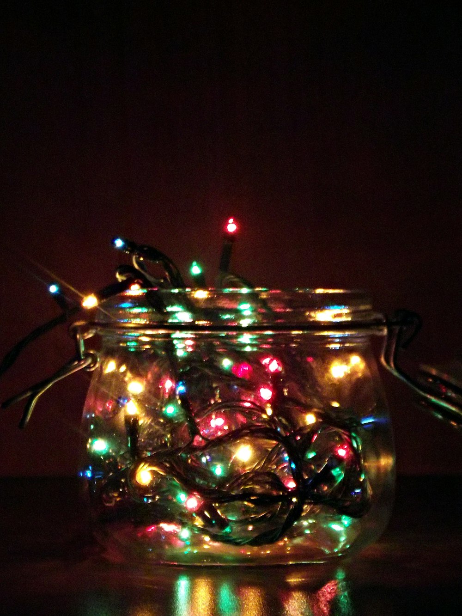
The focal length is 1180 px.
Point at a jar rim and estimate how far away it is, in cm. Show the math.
Pixel: (237, 310)
Edge pixels: (94, 310), (380, 314)
Size in the image = √((380 − 94)² + (314 − 310)²) = 286 px
Physical size ≈ 10.2 cm
Distance = focal length × physical size ÷ size in the image = 1180 × 10.2 ÷ 286 = 42.1 cm
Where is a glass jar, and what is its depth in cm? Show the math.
Pixel: (236, 427)
Edge pixels: (83, 424), (389, 429)
Size in the image = √((389 − 83)² + (429 − 424)²) = 306 px
Physical size ≈ 11.0 cm
Distance = focal length × physical size ÷ size in the image = 1180 × 11.0 ÷ 306 = 42.4 cm
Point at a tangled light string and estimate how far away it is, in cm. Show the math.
Pixel: (247, 485)
Edge pixels: (90, 480), (361, 463)
Size in the image = √((361 − 90)² + (480 − 463)²) = 272 px
Physical size ≈ 9.6 cm
Distance = focal length × physical size ÷ size in the image = 1180 × 9.6 ÷ 272 = 41.6 cm
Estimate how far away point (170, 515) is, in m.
0.415
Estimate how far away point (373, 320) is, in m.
0.439
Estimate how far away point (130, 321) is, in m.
0.431
